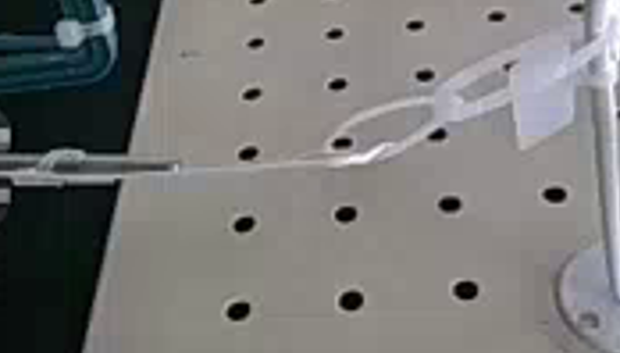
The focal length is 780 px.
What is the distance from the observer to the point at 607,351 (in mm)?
177

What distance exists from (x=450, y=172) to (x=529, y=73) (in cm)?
8.8

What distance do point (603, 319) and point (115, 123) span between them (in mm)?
178

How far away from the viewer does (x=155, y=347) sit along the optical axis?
0.639 ft

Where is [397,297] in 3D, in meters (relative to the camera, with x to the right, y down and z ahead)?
(0.022, 0.030, 0.196)

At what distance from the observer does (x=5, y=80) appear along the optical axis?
0.259 metres

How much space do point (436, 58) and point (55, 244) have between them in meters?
0.138

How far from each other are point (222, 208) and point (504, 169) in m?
0.082

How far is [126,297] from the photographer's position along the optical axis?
0.207 meters

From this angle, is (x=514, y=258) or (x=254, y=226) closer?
(x=514, y=258)

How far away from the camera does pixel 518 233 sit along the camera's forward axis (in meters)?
0.205

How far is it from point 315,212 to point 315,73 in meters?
0.063

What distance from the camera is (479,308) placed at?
19.1 centimetres

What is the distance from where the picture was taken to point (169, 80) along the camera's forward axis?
0.894 ft

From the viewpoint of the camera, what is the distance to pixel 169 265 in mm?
213

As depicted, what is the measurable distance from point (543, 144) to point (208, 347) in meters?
0.112

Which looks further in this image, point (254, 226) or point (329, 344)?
point (254, 226)

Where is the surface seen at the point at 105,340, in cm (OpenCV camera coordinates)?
(-5.2, 4.2, 19.9)

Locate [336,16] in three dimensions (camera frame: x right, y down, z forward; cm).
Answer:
(1.0, -6.0, 28.7)

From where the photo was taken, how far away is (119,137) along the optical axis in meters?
0.276
